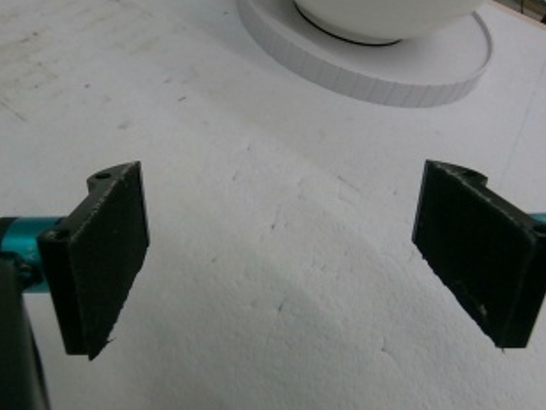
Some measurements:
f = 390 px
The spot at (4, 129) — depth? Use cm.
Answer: 14.9 cm.
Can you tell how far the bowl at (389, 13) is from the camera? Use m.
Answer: 0.190 m.
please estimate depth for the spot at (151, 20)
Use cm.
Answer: 21.4 cm.
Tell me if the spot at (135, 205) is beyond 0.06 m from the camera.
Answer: Yes.
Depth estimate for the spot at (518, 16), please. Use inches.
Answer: 13.4 in.
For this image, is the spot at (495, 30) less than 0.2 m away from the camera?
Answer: No.
